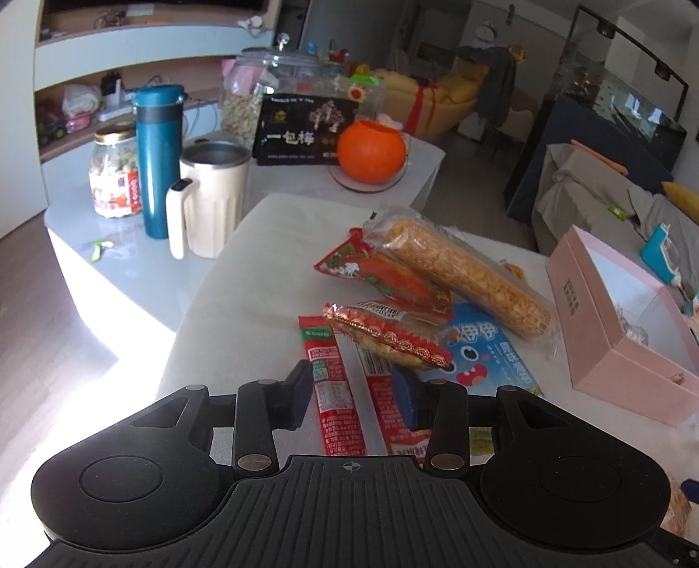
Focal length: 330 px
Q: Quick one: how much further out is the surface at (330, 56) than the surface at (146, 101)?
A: about 2.713 meters
